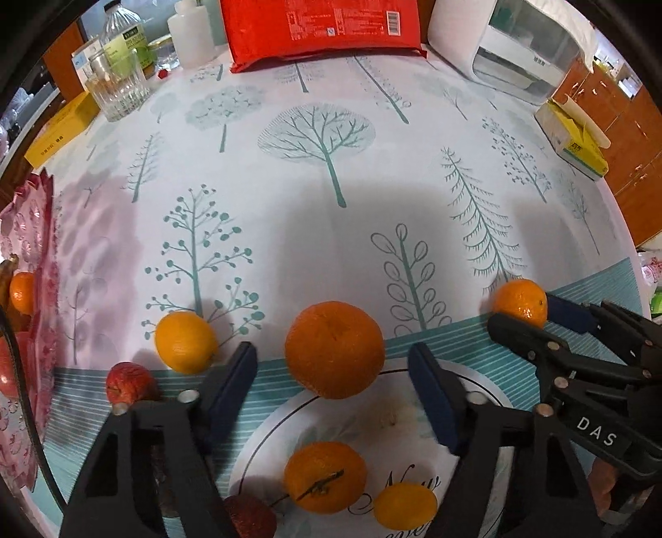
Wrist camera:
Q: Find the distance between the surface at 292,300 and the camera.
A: Roughly 143mm.
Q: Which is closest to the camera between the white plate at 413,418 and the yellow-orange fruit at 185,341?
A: The yellow-orange fruit.
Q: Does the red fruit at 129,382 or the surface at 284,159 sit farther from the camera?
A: The surface at 284,159.
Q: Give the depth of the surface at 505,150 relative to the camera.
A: Roughly 208mm.
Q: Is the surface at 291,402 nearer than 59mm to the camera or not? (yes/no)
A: No.
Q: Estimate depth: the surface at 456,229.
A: Roughly 166mm.
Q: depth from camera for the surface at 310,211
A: Roughly 162mm.
